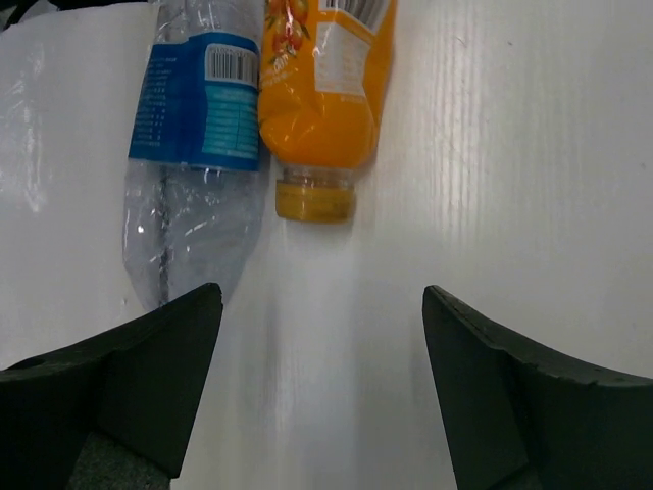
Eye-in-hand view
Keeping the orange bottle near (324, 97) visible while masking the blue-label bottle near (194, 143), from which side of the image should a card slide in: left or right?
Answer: left
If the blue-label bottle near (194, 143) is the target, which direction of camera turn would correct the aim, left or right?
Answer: left
